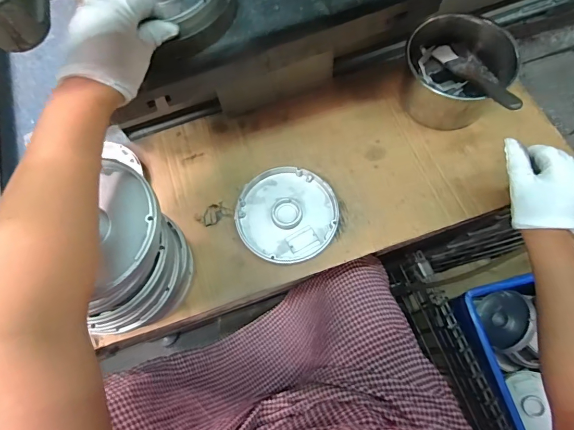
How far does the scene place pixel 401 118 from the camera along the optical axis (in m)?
0.577

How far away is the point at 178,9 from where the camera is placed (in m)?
0.416

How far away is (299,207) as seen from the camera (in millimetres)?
519

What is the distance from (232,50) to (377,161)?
26.0 cm

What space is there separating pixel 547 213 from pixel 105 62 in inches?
19.20

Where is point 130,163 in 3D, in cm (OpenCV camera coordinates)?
(-23.5, -7.8, 55.1)

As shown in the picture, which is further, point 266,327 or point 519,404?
point 519,404

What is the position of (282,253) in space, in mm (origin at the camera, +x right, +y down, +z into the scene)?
(-6, 52, 501)

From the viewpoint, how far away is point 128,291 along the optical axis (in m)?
0.355

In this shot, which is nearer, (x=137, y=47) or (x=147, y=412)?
(x=137, y=47)

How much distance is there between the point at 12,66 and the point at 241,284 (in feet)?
2.654

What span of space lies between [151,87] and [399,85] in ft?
1.254

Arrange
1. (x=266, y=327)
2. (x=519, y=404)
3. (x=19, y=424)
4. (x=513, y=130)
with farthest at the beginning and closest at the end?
(x=519, y=404) > (x=266, y=327) > (x=513, y=130) > (x=19, y=424)

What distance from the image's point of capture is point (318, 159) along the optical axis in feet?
1.815

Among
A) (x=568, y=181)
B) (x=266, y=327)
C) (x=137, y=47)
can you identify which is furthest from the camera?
(x=266, y=327)

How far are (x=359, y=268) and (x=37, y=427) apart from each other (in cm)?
51.5

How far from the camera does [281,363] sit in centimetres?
70.4

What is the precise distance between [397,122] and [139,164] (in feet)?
1.308

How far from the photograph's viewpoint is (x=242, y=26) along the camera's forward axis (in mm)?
431

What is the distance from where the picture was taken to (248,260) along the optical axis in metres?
0.508

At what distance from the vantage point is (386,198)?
1.737 ft

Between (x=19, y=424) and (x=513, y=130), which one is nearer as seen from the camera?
(x=19, y=424)

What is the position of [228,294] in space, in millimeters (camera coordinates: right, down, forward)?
(-79, 108, 493)
